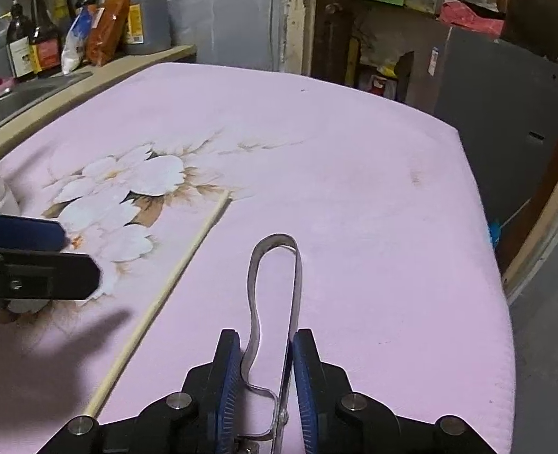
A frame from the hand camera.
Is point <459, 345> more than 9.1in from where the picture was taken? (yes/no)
no
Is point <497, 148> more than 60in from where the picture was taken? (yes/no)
no
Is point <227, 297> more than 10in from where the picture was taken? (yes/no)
no
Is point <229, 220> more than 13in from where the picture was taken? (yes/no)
no
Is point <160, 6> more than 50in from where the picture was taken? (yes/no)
no
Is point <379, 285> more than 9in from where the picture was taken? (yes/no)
no
